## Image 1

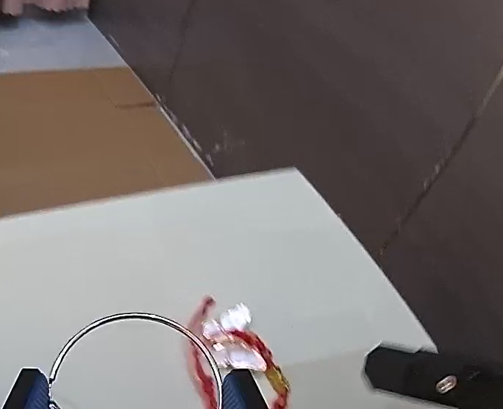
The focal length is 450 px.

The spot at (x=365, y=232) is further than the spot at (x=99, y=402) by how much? Estimated 58.1 centimetres.
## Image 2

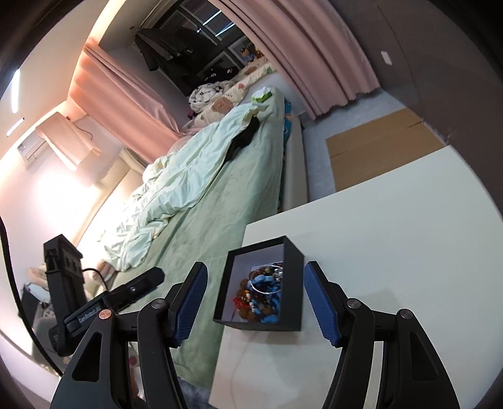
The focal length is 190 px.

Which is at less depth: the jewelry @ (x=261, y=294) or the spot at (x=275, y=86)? That's the jewelry @ (x=261, y=294).
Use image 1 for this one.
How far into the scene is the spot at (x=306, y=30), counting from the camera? 80.5 centimetres, roughly.
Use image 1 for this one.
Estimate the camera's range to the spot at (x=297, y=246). 32.3 centimetres, roughly.
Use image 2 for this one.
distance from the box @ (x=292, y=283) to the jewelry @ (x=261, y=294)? I get 4.4 centimetres.
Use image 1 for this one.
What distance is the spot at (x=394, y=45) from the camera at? Close to 67.1 centimetres.
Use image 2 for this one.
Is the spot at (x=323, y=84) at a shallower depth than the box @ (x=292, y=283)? No
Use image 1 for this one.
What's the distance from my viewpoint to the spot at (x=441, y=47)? It's 60.8 centimetres away.
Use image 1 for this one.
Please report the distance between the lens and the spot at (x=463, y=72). The spot at (x=463, y=72) sits about 58.9 centimetres away.
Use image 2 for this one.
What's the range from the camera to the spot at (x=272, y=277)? That's 25.1 centimetres.
